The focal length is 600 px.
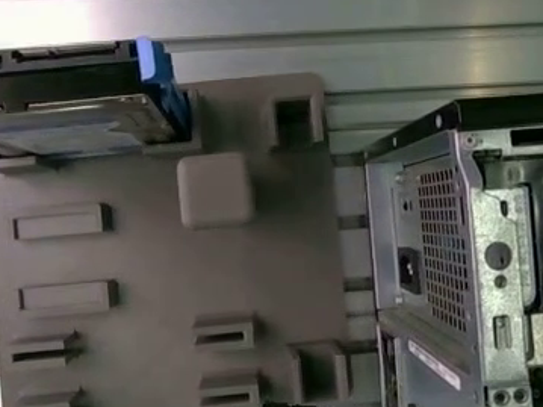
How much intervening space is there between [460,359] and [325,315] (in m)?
0.136

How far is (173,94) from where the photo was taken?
277mm

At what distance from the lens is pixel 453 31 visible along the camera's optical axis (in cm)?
38.9

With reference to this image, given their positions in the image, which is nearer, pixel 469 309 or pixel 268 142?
pixel 469 309

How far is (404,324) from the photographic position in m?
0.327

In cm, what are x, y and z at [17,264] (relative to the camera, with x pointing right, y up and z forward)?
(-15.6, -3.7, 36.3)

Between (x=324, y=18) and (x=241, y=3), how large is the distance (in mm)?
54

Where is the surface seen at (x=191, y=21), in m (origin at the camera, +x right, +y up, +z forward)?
(-0.052, 0.116, 0.380)

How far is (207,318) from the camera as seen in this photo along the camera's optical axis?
37.0 centimetres

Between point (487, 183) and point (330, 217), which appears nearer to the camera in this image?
point (487, 183)

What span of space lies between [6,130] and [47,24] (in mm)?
144

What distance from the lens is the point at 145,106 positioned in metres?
0.241

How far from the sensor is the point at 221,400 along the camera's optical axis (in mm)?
353

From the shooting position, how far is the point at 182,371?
37.0cm

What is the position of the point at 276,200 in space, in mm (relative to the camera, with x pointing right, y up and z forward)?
(3, 2, 374)

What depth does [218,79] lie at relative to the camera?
380mm

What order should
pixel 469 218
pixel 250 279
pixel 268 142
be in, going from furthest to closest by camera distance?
pixel 250 279 > pixel 268 142 > pixel 469 218

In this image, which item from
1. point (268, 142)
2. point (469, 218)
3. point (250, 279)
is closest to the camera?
point (469, 218)

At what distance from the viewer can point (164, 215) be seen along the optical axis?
370 mm

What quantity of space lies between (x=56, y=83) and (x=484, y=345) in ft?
0.600

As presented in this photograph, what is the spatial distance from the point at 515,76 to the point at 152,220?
25.1 centimetres

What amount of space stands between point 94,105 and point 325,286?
199mm

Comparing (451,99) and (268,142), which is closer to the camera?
(268,142)
